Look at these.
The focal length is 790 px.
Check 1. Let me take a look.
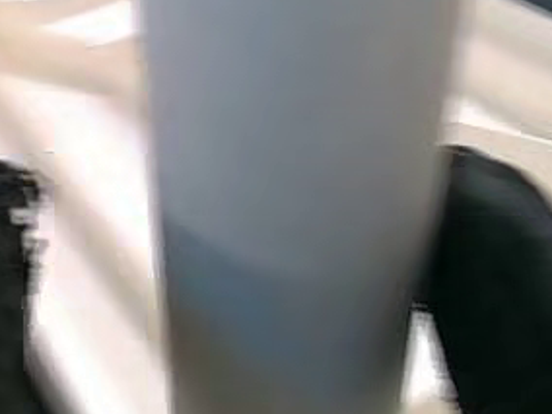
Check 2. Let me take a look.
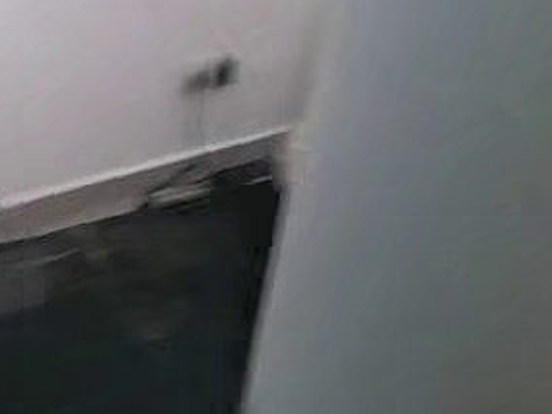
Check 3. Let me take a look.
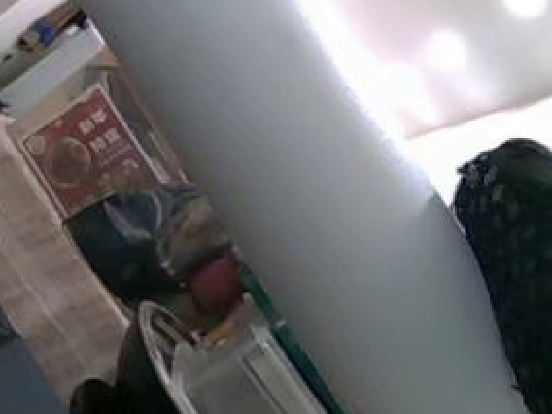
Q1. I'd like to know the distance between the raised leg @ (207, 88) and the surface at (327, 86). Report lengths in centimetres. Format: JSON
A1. {"value_cm": 1.4}

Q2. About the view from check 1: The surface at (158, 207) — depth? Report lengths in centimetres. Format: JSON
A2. {"value_cm": 8.7}

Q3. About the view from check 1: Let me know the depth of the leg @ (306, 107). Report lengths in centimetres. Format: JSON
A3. {"value_cm": 7.3}

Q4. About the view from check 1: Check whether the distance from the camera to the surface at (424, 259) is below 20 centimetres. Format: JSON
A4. {"value": true}

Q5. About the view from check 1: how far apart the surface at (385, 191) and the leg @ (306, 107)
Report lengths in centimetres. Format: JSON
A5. {"value_cm": 1.3}

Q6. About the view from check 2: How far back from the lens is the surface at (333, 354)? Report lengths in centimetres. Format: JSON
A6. {"value_cm": 7.3}

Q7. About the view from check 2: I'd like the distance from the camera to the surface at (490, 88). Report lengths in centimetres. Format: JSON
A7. {"value_cm": 7.4}

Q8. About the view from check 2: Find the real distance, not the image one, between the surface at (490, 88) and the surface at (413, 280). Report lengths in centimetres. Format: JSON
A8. {"value_cm": 1.9}

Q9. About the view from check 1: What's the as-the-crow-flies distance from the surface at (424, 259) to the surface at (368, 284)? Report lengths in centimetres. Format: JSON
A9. {"value_cm": 0.8}

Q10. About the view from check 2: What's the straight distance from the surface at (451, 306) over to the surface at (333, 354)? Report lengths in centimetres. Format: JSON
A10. {"value_cm": 1.1}

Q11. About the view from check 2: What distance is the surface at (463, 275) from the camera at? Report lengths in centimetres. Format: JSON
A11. {"value_cm": 7.3}

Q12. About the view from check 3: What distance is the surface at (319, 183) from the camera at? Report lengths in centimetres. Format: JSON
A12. {"value_cm": 9.7}

